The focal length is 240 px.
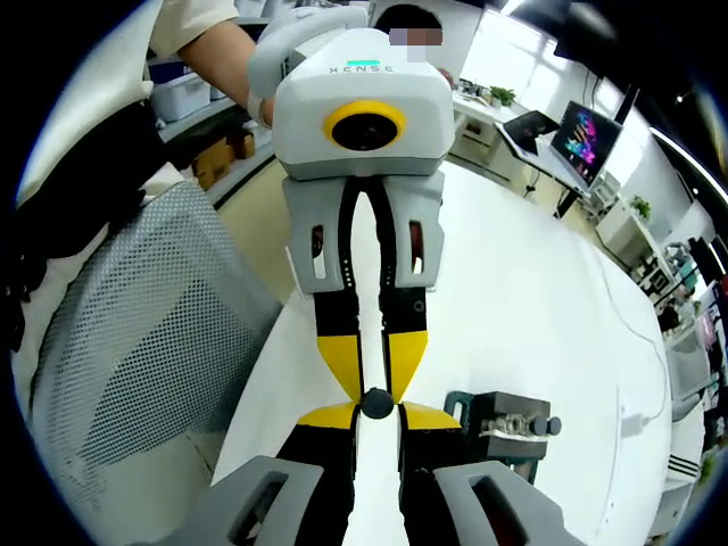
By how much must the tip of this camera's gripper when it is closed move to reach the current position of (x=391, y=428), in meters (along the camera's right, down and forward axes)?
(0.012, 0.062, 0.063)

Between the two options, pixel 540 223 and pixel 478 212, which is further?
pixel 540 223

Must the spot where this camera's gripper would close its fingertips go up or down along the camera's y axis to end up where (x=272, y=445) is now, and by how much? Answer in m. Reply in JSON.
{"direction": "down", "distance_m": 0.072}

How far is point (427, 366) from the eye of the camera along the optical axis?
0.747 feet

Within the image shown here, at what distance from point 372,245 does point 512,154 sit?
0.473 meters

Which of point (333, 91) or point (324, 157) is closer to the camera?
point (333, 91)

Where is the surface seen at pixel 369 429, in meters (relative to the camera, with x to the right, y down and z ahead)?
(-0.004, 0.123, 0.186)

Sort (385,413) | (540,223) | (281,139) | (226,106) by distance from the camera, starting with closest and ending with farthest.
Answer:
(281,139) < (385,413) < (540,223) < (226,106)

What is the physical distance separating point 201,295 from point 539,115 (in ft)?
2.983

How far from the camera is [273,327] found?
0.227 m

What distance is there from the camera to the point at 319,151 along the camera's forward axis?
0.085 metres

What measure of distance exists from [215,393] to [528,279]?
0.446 meters

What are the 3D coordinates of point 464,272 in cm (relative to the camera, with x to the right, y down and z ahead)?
(12.1, -2.1, 30.9)

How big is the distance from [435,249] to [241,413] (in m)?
0.207

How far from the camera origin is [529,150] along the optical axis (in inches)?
18.91

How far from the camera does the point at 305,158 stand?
8.8 cm

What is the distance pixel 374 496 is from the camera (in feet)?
0.491

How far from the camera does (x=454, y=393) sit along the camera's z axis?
21.1cm

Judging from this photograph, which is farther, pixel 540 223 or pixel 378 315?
pixel 540 223

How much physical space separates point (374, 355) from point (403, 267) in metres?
0.131

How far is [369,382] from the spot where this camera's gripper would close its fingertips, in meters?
0.088

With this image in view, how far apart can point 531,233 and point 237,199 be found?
5.462 ft

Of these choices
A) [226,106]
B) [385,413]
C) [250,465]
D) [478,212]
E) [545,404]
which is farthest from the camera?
[226,106]

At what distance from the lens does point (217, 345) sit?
0.188 m

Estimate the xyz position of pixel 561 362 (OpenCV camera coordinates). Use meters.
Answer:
(0.266, 0.105, 0.257)

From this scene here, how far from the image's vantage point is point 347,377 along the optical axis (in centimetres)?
12.0

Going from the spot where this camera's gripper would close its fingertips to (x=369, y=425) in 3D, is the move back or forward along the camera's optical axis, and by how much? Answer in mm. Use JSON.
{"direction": "forward", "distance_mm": 62}
